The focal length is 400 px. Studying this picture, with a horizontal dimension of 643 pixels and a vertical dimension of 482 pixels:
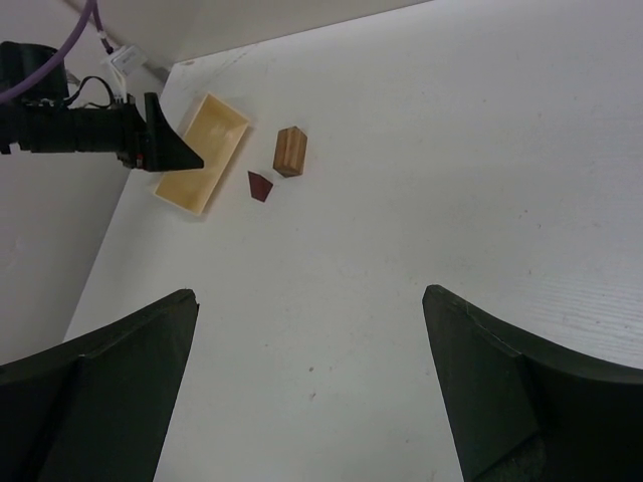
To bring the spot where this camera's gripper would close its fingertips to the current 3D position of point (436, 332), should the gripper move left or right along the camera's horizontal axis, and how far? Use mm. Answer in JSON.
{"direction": "right", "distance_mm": 43}

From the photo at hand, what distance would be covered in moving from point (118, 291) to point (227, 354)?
0.291 metres

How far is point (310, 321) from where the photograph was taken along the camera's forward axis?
450 mm

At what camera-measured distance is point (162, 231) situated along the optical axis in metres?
0.657

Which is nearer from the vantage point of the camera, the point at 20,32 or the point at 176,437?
the point at 176,437

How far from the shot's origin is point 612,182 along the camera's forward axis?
1.104 ft

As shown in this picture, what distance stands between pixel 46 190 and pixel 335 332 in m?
0.644

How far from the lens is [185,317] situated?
137mm

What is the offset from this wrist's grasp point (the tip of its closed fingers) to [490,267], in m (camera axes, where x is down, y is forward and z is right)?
(0.003, 0.218, 0.160)

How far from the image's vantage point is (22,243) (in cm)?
71.2

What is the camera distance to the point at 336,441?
1.281ft

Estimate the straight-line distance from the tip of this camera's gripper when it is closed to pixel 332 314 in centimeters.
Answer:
29.6

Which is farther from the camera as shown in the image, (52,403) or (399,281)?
(399,281)

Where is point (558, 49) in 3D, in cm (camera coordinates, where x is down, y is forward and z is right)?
(-19.8, 39.9, 23.9)

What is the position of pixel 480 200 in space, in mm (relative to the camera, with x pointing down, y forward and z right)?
(-43, 392, 156)

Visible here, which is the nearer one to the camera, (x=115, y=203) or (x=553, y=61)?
(x=553, y=61)

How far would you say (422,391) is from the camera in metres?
0.363

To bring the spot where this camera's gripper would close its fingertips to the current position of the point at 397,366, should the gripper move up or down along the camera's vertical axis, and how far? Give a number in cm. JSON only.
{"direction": "down", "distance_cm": 9.9}

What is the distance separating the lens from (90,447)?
8.2 cm

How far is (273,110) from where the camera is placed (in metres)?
0.605

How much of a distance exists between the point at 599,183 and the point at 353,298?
25.3cm

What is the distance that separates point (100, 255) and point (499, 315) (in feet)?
2.270

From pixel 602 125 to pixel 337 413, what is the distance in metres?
0.370

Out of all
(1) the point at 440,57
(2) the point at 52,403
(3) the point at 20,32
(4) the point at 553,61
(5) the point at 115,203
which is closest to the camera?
(2) the point at 52,403

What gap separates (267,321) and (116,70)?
1.200 feet

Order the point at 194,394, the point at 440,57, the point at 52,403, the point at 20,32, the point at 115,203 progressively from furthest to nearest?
the point at 115,203 → the point at 20,32 → the point at 194,394 → the point at 440,57 → the point at 52,403

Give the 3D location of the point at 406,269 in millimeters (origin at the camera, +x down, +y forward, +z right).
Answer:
(27, 411, 86)
